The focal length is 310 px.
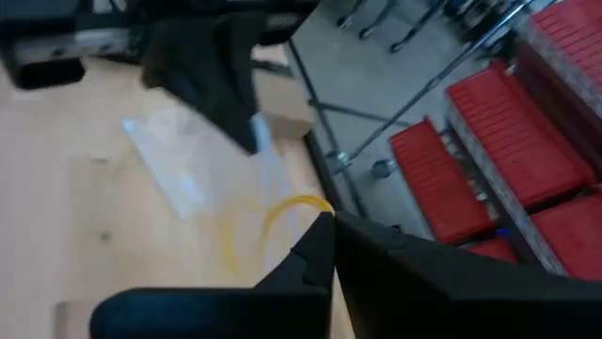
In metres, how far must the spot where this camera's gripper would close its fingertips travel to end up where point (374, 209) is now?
1.698

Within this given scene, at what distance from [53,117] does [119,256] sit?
0.184m

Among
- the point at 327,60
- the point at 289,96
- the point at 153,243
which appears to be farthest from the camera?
the point at 327,60

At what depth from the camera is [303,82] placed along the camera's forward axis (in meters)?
2.099

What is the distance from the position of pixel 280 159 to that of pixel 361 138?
5.436ft

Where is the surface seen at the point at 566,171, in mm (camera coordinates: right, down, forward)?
(842, 0, 965)

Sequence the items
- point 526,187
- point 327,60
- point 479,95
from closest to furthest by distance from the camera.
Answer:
point 526,187
point 479,95
point 327,60

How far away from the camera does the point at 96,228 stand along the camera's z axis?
0.313m

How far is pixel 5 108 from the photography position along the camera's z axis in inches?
12.85

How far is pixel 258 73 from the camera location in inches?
20.81

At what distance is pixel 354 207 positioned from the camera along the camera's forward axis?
166.6 centimetres

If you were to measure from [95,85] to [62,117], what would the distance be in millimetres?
69

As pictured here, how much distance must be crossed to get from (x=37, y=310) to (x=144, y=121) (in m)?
0.243

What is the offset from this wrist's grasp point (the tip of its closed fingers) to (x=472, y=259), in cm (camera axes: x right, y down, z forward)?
(2.2, -0.2, -5.1)

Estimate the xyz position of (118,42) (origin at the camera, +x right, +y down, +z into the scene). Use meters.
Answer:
(-0.092, -0.064, 0.151)

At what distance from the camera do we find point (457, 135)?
3.965 feet

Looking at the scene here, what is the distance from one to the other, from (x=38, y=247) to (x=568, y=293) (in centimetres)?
37.2

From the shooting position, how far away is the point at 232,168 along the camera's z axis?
0.452 meters

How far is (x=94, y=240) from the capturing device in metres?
0.306

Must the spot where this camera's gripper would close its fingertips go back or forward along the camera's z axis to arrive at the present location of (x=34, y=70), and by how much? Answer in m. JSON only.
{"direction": "forward", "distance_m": 0.034}

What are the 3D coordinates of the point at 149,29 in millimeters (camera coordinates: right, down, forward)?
(-75, -69, 147)

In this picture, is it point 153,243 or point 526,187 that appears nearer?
point 153,243

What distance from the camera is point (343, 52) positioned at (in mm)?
2772

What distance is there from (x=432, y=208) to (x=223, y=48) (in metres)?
1.254

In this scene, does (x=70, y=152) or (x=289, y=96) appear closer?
(x=70, y=152)

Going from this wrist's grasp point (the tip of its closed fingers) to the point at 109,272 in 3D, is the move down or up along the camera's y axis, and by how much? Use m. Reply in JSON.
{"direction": "down", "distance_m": 0.081}
